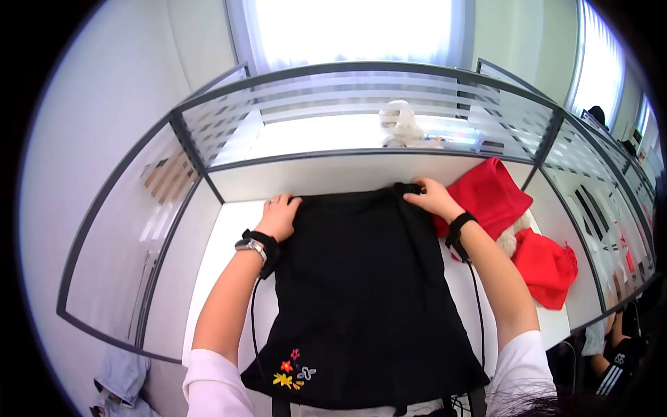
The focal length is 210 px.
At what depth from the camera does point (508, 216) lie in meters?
0.38

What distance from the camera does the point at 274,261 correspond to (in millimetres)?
402

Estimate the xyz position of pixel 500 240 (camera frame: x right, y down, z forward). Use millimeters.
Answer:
(343, 39, 381)

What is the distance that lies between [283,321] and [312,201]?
0.29 meters

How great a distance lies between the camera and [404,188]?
50.5 centimetres

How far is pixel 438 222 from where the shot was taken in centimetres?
47.4

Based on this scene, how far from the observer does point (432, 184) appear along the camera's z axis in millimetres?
440

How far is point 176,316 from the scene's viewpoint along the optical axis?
358 millimetres

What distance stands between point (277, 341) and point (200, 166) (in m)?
0.48

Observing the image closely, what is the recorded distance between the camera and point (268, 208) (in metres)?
0.47

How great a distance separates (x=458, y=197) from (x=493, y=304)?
315 mm

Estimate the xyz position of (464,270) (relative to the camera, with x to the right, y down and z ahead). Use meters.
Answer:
(0.241, 0.095, 0.379)

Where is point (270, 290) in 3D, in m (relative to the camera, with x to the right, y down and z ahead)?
(-0.159, 0.142, 0.417)

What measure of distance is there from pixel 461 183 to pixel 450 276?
0.26 metres

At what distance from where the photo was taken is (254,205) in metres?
0.61

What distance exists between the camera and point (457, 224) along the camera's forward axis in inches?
14.28

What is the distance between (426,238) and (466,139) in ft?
1.40
